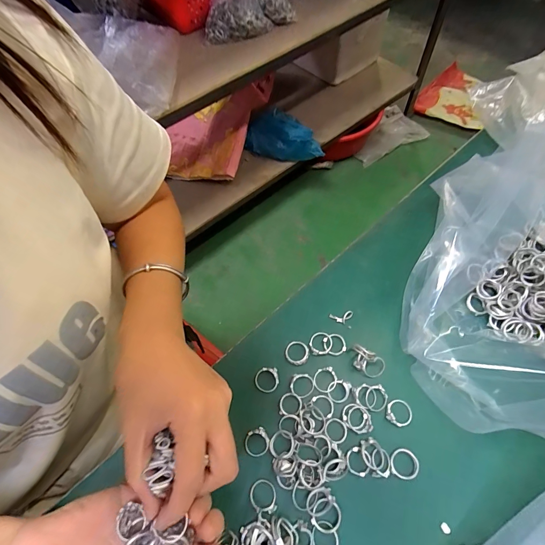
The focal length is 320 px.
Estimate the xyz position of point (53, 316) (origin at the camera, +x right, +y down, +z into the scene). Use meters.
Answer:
(-0.139, 0.028, 0.201)

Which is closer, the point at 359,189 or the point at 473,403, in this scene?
the point at 473,403

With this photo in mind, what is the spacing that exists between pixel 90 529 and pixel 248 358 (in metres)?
0.161

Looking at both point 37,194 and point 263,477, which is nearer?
point 37,194

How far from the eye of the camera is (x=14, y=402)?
7.66 inches

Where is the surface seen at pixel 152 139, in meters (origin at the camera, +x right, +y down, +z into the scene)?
(-0.112, -0.125, 0.297)

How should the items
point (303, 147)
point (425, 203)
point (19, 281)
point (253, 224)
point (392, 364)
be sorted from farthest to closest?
point (253, 224), point (303, 147), point (425, 203), point (392, 364), point (19, 281)

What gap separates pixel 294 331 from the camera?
317mm

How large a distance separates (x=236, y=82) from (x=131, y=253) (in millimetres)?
571

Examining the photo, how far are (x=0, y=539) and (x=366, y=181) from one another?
136.1 cm

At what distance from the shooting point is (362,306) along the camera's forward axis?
32.8cm

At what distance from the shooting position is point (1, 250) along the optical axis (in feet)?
0.570

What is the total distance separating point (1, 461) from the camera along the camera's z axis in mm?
240

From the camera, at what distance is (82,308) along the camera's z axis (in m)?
0.222

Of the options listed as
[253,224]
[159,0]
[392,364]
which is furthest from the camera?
[253,224]

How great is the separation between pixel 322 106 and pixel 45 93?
3.988 ft

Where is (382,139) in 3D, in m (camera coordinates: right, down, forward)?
(0.487, -0.592, 1.406)

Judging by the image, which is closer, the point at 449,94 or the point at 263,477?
the point at 263,477

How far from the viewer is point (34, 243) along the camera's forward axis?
0.188m

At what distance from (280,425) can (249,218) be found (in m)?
1.036

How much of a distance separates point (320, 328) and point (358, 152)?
4.172 ft

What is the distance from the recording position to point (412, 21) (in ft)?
5.435

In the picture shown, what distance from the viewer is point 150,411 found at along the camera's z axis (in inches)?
7.59
